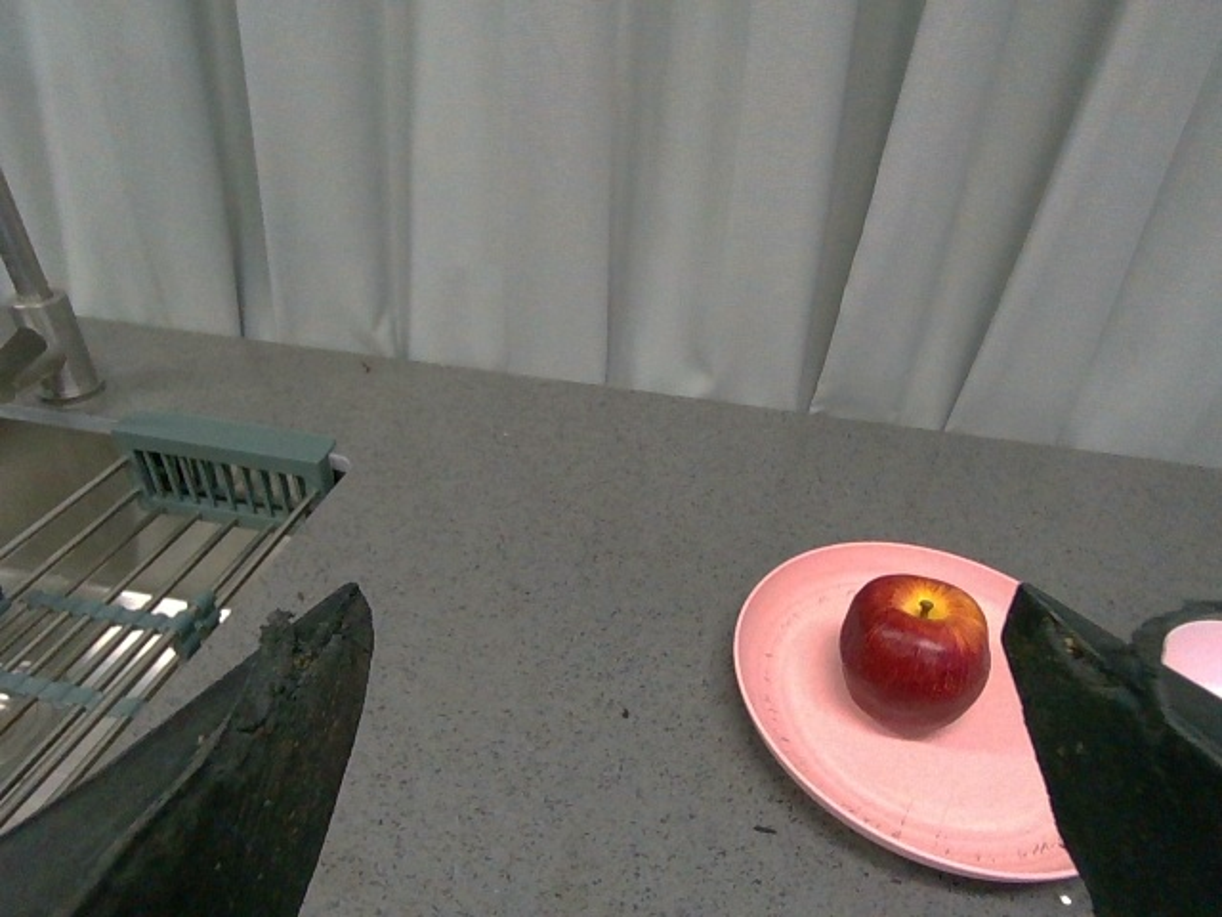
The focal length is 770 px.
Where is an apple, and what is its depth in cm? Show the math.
Position in the image: (913, 631)
Endpoints: (914, 575), (914, 732)
Apparent size = 732 - 575 = 157 px
Physical size ≈ 8.3 cm
Distance from the camera = focal length · physical size / apparent size = 770 · 8.3 / 157 = 40.7 cm
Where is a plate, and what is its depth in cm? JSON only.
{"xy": [951, 801], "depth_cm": 39.1}
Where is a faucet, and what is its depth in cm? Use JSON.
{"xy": [48, 352], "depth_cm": 67.1}
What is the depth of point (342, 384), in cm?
75.0
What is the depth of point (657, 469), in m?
0.646
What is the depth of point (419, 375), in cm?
77.2
